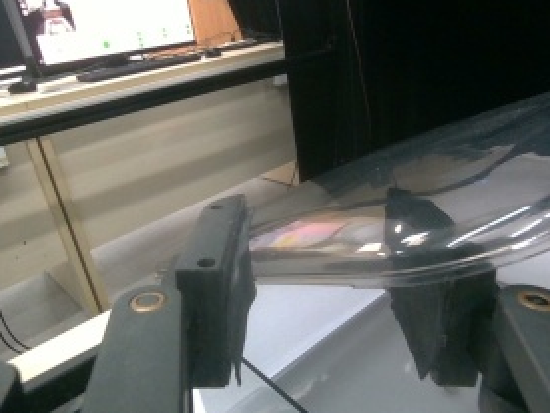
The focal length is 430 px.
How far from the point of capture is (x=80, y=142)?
130.7cm

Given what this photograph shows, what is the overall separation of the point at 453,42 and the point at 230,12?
113.5 cm

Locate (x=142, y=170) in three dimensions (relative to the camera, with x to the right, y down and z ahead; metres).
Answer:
(-0.448, -0.121, 1.462)

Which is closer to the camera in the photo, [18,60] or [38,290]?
[18,60]

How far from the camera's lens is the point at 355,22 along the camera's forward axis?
1.309 meters

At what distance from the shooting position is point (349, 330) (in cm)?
29.1

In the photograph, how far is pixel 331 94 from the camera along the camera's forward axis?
1.436 meters

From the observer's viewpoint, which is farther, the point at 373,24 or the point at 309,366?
the point at 373,24

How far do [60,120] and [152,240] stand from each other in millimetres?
1075

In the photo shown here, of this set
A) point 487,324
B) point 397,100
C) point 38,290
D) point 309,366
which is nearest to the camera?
point 487,324

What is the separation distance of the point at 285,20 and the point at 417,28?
42.0 cm

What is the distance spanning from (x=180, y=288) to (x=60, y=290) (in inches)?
69.20

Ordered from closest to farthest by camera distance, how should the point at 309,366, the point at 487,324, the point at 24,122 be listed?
the point at 487,324 → the point at 309,366 → the point at 24,122

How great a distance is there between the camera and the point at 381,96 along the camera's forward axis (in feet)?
4.776

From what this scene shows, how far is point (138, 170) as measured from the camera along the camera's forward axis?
1.451 m

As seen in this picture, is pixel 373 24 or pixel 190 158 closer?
pixel 373 24

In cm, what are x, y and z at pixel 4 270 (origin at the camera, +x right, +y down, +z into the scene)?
(-76.9, 18.2, 122.7)

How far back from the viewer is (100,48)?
1.551 meters

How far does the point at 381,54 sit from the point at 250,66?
469 millimetres

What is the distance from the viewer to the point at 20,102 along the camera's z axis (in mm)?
1157

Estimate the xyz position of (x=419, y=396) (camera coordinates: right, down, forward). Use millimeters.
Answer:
(80, 104, 238)

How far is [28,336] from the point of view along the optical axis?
1.415 metres

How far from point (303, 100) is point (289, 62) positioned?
136 millimetres
